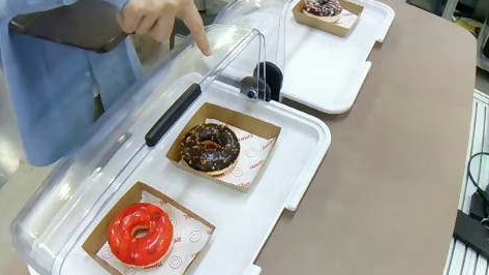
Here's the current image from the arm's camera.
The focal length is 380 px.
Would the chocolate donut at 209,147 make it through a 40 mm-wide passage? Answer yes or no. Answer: No
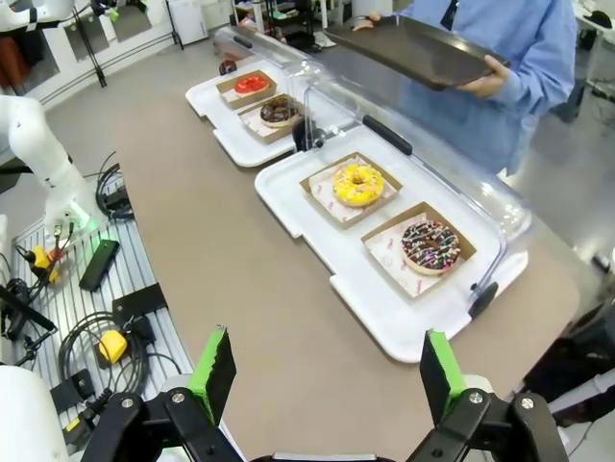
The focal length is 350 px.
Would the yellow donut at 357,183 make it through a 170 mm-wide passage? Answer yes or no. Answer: Yes
